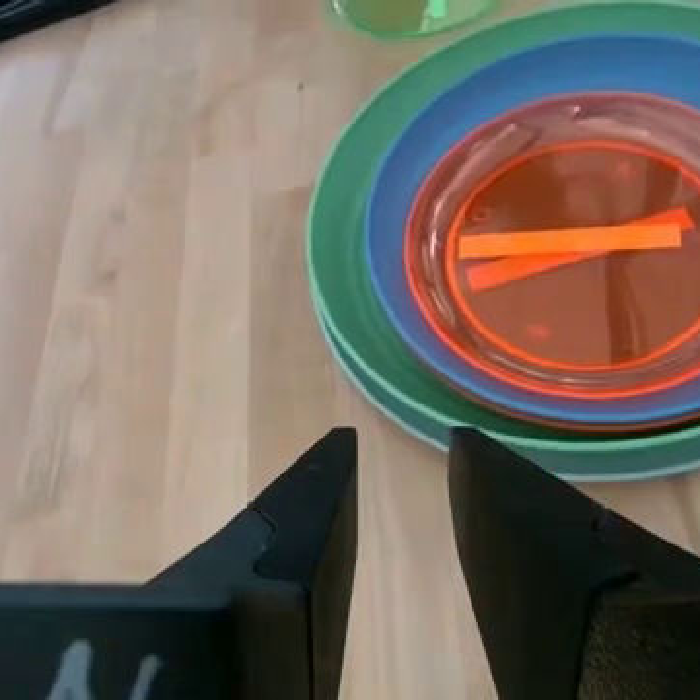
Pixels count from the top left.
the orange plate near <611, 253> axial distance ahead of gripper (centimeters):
18
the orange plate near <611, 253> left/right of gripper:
right
